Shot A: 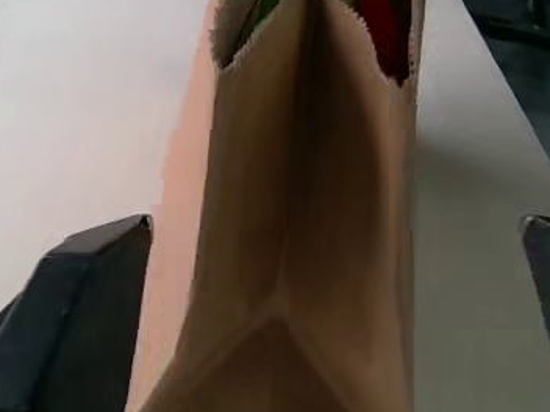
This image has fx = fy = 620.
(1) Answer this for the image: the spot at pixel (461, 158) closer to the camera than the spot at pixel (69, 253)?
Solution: No
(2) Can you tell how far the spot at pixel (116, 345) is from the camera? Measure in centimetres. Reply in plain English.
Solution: It's 8.2 centimeters away.
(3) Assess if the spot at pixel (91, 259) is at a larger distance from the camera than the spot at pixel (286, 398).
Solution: No
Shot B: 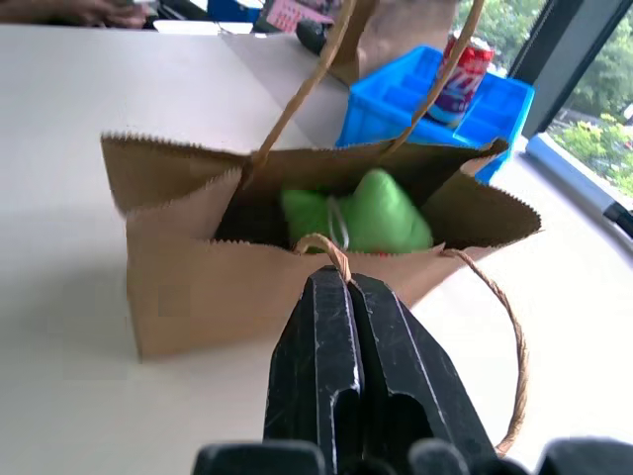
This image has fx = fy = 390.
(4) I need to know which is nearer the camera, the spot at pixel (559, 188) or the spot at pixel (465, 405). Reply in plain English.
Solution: the spot at pixel (465, 405)
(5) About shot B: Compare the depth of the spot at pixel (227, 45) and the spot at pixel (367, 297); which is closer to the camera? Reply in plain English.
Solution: That would be the spot at pixel (367, 297).
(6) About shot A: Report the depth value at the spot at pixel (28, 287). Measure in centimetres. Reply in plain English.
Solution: 7.1 centimeters, roughly.
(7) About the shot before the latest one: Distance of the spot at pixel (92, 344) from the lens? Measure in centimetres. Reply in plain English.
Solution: Roughly 7.3 centimeters.
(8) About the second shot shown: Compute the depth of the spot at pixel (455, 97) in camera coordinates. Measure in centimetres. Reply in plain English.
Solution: About 49.1 centimeters from the camera.
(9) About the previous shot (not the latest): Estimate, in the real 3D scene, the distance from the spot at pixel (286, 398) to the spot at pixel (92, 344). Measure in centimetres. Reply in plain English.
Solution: Close to 11.4 centimeters.
